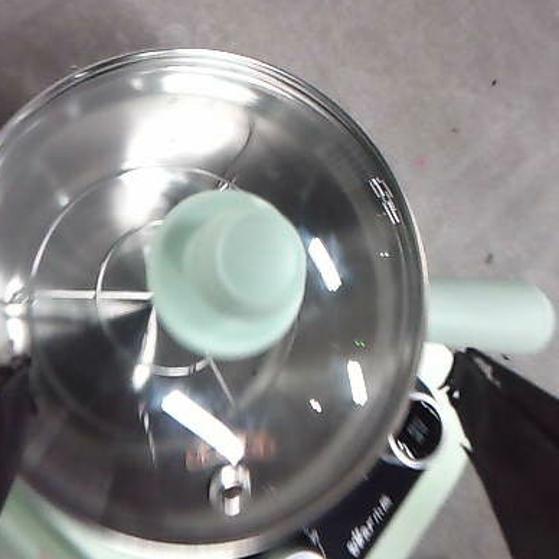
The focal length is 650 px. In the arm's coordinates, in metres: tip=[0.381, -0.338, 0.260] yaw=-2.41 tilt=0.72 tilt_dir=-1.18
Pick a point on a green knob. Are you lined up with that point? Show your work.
Green knob: at (225, 271)
Spot straight below the gripper: (169, 394)
Offset right in the image: about 0.003 m
Offset up in the image: about 0.028 m
Image right, in the arm's axes = (cos(yaw), sin(yaw)) = (cos(-2.41), sin(-2.41)) = (-0.744, -0.668)
Image up, in the arm's axes = (-sin(yaw), cos(yaw)) = (0.668, -0.744)
Move = offset right * image right + offset up * image up = 0.003 * (-0.744, -0.668) + 0.028 * (0.668, -0.744) = (0.016, -0.023) m
Target = tip + move = (0.381, -0.338) + (0.016, -0.023) = (0.397, -0.361) m
Distance to move = sqrt(0.016^2 + (-0.023)^2) = 0.028 m
Lined up (within 0.02 m)? 0.028 >= 0.02, so no
